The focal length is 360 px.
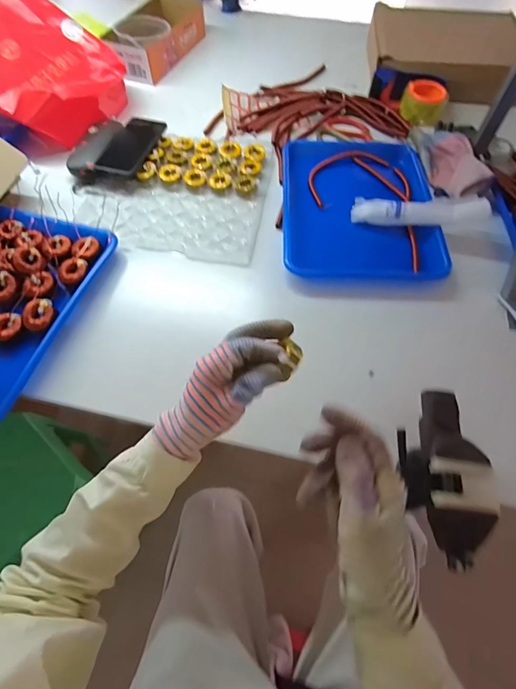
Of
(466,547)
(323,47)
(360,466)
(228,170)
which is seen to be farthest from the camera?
(323,47)

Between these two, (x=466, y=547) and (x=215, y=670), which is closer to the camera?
(x=466, y=547)

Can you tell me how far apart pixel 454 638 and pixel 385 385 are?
703mm

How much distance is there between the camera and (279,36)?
983mm

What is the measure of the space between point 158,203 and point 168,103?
0.323m

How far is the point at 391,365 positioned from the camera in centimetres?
57.1

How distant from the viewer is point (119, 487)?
32.3 cm

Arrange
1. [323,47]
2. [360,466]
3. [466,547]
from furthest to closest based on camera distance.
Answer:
[323,47], [466,547], [360,466]

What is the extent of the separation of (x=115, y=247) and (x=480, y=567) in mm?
1041

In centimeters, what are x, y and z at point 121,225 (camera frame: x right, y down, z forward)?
(-21.8, -19.0, 57.8)

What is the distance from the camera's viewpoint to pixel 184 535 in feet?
1.896

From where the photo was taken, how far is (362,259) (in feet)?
1.845

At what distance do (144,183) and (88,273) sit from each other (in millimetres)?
223

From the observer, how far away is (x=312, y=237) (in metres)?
0.578

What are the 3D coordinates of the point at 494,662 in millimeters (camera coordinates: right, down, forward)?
(511, 688, 785)

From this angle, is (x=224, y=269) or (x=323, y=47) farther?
(x=323, y=47)

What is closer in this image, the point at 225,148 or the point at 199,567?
the point at 199,567

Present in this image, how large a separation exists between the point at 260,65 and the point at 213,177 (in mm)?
505

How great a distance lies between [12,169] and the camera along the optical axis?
0.582 m

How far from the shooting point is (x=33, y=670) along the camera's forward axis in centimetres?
23.0

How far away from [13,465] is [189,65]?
0.986m

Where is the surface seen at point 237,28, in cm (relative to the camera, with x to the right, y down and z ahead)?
(-5.7, -85.6, 98.5)

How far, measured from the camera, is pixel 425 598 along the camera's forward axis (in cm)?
89.7
